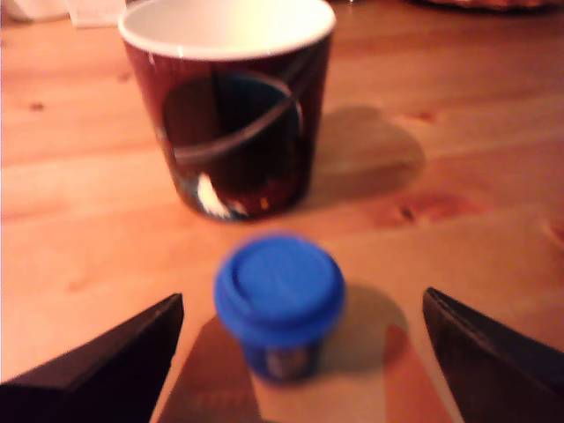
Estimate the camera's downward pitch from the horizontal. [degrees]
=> Approximately 42 degrees
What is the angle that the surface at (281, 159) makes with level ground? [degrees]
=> Approximately 85 degrees
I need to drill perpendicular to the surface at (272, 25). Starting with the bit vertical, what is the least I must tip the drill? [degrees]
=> Approximately 83 degrees
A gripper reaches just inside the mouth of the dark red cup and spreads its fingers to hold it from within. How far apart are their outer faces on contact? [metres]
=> Approximately 0.076 m
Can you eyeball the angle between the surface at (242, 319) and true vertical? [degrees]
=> Approximately 27 degrees
